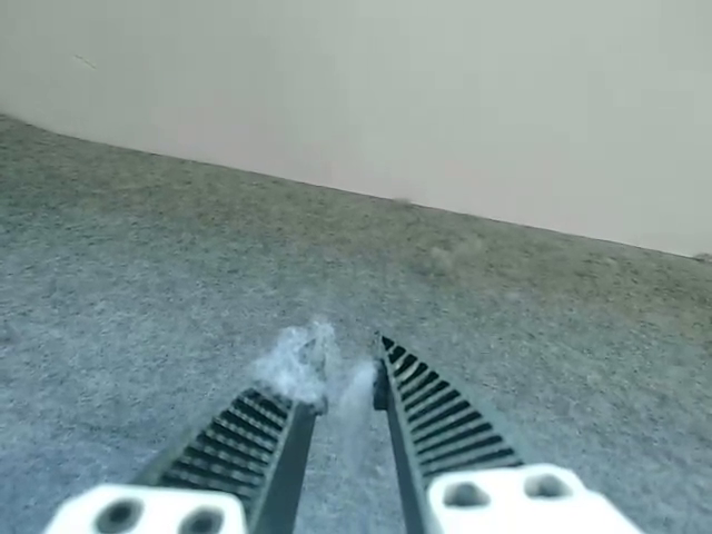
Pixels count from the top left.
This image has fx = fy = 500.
camera range to the surface at column 285, row 135	442 millimeters
depth of the surface at column 329, row 464	231 millimeters
Distance (the surface at column 416, row 464, the surface at column 692, row 451)	249 millimeters
camera range to the surface at column 582, row 56	367 millimeters
the surface at column 349, row 78 distance from viewpoint	406 millimeters
the surface at column 416, row 464 depth (from camera)	87 millimeters
the surface at column 692, row 451 camera range	262 millimeters
